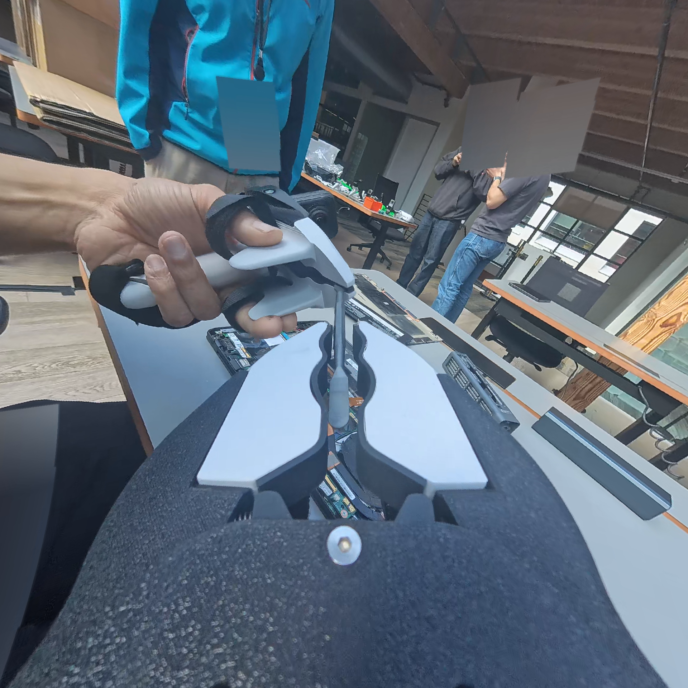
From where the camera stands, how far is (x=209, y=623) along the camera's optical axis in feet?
0.13

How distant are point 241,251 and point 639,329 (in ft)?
8.90

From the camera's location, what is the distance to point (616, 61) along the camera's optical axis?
351.9 cm

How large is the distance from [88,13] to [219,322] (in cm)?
212.9

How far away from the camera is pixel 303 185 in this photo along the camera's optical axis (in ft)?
9.60

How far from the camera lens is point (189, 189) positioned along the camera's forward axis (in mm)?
193

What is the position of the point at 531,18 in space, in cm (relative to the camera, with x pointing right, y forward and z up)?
(226.0, 348.4, 393.4)

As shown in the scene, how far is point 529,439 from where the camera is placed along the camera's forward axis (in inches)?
18.94

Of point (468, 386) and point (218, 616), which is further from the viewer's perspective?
point (468, 386)

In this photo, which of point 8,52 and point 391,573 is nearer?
point 391,573

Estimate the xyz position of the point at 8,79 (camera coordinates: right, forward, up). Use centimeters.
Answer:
(-194.0, 166.9, 152.8)

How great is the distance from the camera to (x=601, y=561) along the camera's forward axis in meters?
0.33

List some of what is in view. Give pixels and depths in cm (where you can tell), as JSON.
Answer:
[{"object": "blue jacket", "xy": [224, 71]}, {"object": "grey table", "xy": [614, 558], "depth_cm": 34.0}, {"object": "dark bar", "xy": [603, 461], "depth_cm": 44.3}, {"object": "grey screwdriver", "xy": [338, 391], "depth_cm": 12.6}, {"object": "black bit case", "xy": [480, 391]}, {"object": "open laptop", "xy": [230, 346], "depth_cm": 36.9}]

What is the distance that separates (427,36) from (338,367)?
6.50 m

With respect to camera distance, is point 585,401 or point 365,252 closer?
point 585,401

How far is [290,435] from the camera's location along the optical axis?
0.240 feet

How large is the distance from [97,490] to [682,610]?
639 millimetres

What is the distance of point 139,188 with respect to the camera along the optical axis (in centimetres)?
18.4
